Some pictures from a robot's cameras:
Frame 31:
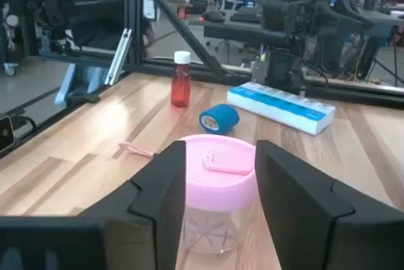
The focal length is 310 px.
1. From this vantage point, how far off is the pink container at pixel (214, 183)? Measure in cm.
24.9 cm.
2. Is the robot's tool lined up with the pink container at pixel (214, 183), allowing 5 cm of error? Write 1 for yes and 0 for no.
0
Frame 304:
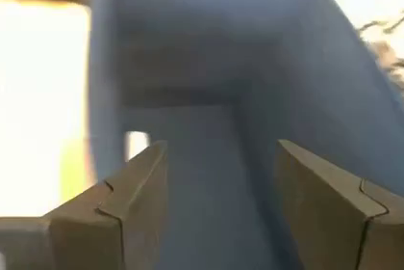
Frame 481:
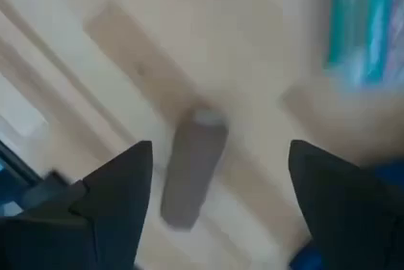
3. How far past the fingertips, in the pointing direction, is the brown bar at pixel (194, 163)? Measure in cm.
Around 13.5 cm to go.
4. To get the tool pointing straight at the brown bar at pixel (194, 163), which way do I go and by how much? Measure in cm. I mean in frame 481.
0.8 cm left and 9.0 cm down in the tool frame.
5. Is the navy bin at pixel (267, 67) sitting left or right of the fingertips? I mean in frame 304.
Right, as far as I can tell.
